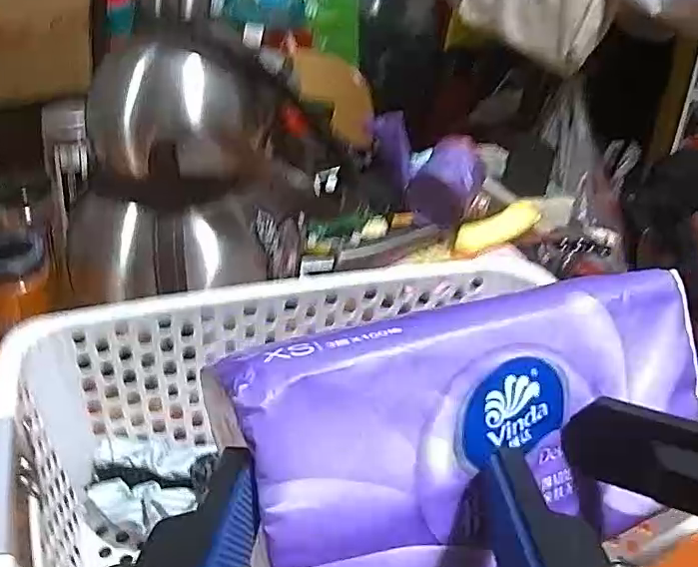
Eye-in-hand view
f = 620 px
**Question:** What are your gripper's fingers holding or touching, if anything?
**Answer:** They seem to be on the tissue pack.

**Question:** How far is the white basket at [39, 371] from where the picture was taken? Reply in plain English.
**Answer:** The white basket at [39, 371] has a depth from the camera of 27.3 cm.

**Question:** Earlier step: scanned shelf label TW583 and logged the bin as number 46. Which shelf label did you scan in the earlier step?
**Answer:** TW583

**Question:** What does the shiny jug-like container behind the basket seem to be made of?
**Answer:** It seems to be made of polished metal, like stainless steel.

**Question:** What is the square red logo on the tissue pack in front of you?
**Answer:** The logo is round and blue.

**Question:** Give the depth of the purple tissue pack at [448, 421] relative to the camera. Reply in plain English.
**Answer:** The camera is separated from the purple tissue pack at [448, 421] by 12.0 cm.

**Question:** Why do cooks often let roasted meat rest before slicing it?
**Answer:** Resting helps the meat keep more of its juices when it is cut.

